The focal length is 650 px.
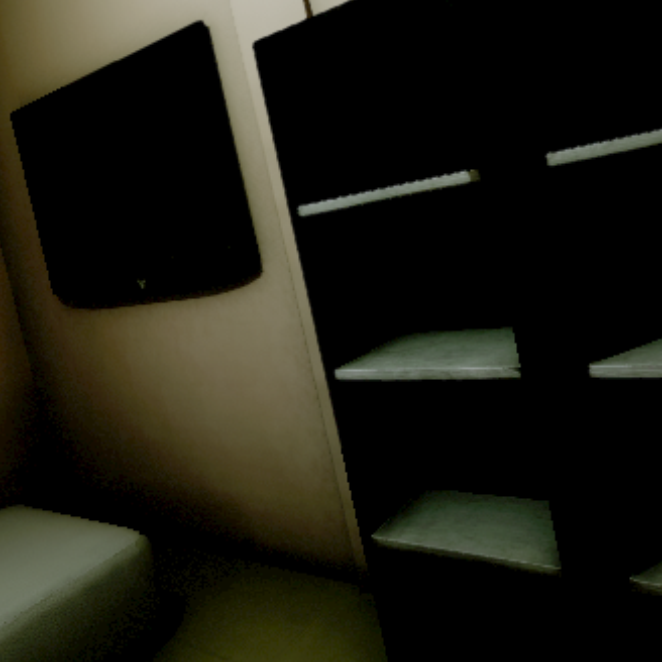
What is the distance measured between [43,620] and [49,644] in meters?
0.07

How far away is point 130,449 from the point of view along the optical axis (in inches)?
124

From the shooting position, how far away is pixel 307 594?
2.43 m

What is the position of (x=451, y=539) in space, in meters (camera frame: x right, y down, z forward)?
(0.30, 0.47, 1.58)

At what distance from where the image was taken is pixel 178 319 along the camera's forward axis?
265 cm

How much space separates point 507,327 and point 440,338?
175 millimetres

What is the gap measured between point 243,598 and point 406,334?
1.24m

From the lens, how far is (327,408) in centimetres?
220

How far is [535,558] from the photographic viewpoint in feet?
4.64

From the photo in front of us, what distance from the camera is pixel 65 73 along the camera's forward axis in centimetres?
271

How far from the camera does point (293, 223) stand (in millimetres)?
1576

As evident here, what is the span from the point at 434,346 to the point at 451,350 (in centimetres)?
8

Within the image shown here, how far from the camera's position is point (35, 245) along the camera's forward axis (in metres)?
3.24

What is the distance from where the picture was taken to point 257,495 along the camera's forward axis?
103 inches

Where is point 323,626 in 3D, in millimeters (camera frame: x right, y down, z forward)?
(14, 881, 2237)

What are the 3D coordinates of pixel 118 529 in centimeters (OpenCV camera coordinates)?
(-64, 60, 241)
